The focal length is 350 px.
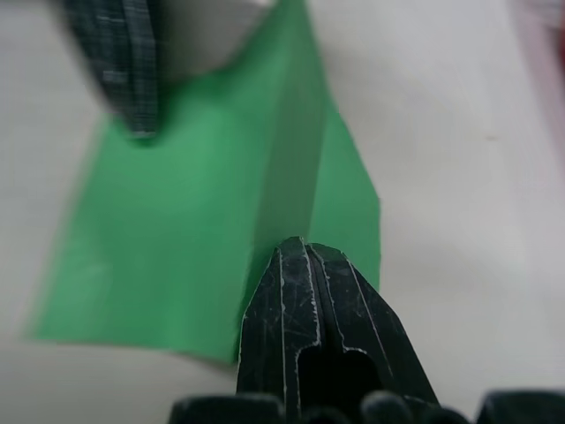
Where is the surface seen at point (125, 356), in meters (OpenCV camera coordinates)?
(-0.039, 0.036, 0.085)

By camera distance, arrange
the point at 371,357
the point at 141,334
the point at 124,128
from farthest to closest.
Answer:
the point at 124,128 > the point at 141,334 > the point at 371,357

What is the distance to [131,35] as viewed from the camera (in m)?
0.095

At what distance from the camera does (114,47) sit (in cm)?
9.4

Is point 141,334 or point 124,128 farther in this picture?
point 124,128

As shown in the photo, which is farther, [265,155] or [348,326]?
[265,155]

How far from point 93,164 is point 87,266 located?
0.033 m

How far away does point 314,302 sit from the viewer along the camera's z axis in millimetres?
66

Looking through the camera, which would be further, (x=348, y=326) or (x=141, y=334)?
(x=141, y=334)

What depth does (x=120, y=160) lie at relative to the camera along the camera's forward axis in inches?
4.16

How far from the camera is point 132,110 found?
10.0 centimetres

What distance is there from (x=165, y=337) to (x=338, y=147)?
0.087 m

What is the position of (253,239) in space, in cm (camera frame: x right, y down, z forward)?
(-0.8, 0.8, 9.5)

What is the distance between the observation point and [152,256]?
94mm

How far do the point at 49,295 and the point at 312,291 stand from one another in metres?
0.068

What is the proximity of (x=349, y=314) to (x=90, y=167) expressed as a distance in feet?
0.288

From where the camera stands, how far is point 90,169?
4.10 inches

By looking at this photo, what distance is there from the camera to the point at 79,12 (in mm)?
93

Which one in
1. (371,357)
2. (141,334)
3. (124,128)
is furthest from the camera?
(124,128)

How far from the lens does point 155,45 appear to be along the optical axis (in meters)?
0.096

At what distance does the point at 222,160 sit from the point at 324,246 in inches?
1.74

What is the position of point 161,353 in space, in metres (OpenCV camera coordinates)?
(-0.030, 0.035, 0.084)
